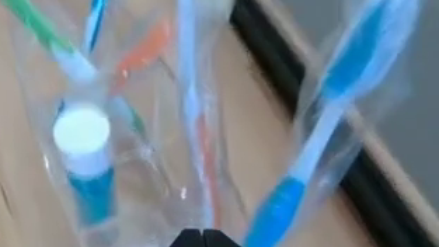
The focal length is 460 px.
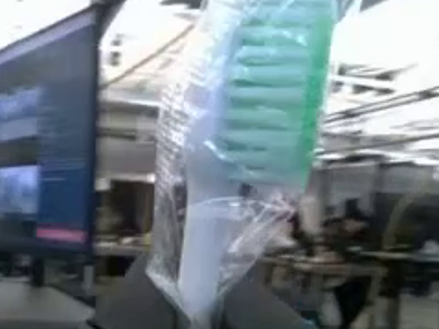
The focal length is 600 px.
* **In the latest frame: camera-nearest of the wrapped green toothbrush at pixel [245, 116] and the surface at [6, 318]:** wrapped green toothbrush at pixel [245, 116]
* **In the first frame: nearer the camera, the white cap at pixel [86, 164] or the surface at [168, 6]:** white cap at pixel [86, 164]
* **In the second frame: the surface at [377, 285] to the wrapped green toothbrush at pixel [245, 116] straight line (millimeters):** 5362
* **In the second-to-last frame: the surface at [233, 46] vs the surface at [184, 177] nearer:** surface at [184, 177]
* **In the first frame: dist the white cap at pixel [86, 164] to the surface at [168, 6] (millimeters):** 210
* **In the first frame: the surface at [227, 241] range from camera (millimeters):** 96
